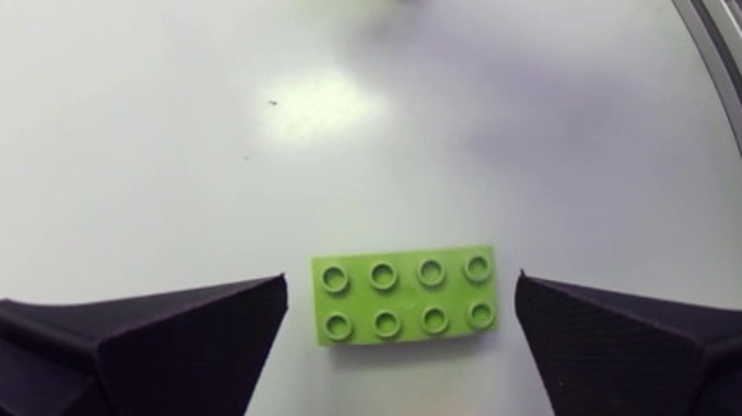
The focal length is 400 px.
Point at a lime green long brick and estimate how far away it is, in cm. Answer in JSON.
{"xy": [403, 298], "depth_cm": 12.8}
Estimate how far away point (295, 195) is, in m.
0.16
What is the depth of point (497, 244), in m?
0.16
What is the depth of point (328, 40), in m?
0.18
